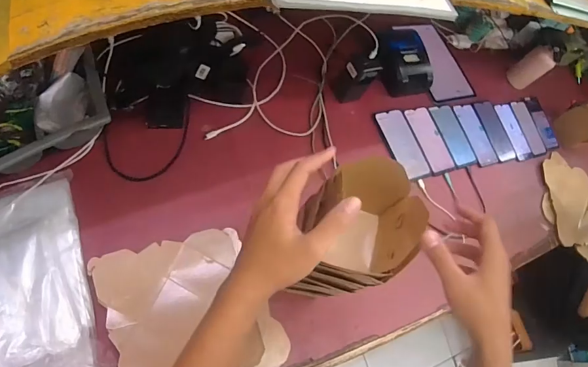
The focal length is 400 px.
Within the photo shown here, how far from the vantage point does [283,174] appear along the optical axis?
40.3 cm

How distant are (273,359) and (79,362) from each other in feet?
1.091

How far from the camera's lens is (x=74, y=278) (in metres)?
0.590

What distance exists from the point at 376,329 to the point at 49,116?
0.718m

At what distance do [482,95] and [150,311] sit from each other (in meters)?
0.945

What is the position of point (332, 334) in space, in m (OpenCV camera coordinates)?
(0.070, 0.263, 0.670)

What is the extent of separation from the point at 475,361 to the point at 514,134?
0.816 m

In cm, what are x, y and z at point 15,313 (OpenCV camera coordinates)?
(-46.3, 18.9, 52.4)

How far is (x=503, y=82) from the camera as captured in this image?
1049 millimetres

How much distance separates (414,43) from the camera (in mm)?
895

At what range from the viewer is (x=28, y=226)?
0.590 meters

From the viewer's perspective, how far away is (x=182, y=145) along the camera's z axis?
72.8 cm

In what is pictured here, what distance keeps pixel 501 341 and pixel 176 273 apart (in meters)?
0.491

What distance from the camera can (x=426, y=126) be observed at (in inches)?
34.82

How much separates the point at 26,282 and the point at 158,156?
324mm

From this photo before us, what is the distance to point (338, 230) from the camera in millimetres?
354

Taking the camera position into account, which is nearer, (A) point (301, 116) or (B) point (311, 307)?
(B) point (311, 307)

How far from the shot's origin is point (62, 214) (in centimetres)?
61.4

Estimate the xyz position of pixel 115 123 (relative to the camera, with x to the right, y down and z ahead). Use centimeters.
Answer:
(-33.6, -12.8, 71.7)
